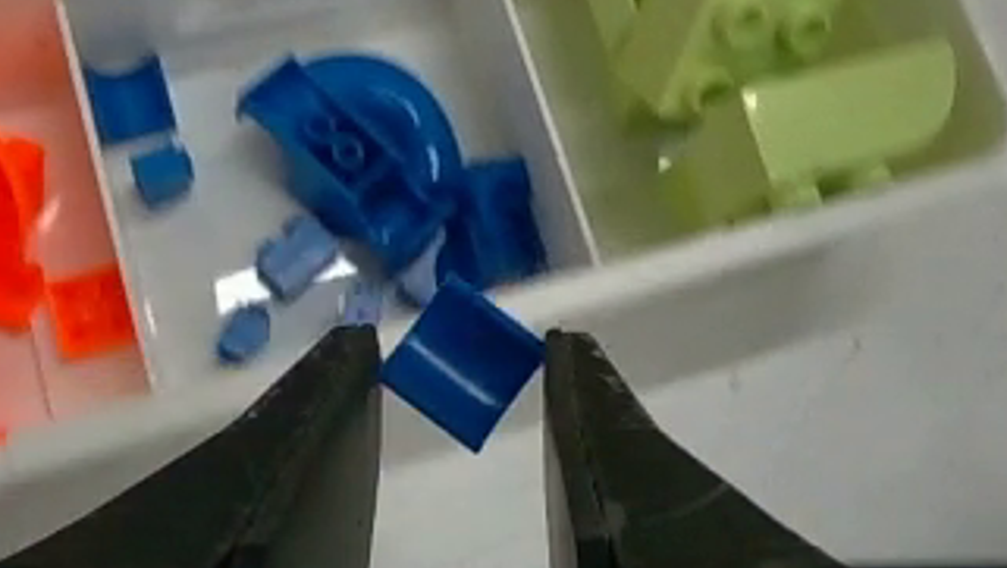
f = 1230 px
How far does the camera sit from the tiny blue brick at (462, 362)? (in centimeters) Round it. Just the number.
15

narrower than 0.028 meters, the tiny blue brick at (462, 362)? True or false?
True

